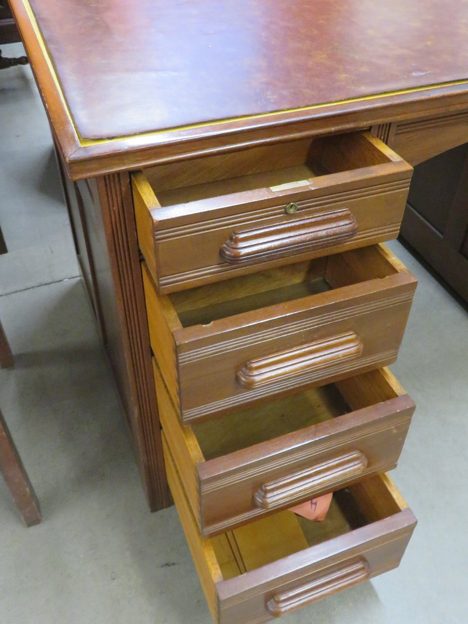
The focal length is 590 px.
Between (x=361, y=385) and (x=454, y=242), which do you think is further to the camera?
(x=454, y=242)

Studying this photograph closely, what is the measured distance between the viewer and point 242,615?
836 millimetres

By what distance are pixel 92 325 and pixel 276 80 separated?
0.96 meters

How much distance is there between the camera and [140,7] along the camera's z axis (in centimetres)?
97

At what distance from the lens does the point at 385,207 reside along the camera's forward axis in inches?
29.4

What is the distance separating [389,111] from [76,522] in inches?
36.7

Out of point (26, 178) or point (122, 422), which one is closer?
point (122, 422)

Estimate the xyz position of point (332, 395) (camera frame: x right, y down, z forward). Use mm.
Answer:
(171, 143, 1026)

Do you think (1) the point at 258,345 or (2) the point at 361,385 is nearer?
(1) the point at 258,345

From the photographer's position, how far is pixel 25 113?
96.4 inches

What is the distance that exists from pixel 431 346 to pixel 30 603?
1.06m

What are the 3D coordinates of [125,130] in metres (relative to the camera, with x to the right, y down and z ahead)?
(-0.12, -0.21, 0.66)

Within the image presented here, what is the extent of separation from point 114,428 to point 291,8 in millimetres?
921

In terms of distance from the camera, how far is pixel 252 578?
794 millimetres

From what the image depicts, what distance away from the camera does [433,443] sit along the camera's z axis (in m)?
1.30

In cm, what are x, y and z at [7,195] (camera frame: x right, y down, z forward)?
(-78, -40, 201)

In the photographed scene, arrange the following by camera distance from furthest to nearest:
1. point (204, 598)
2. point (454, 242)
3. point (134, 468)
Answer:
point (454, 242) → point (134, 468) → point (204, 598)

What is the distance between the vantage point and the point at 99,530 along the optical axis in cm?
115

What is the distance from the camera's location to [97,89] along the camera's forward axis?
0.73 metres

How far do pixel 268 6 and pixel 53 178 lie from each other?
1.32 metres

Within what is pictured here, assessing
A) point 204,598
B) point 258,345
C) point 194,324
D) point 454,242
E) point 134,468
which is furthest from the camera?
point 454,242

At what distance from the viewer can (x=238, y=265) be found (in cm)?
71

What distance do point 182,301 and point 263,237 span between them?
0.84 feet
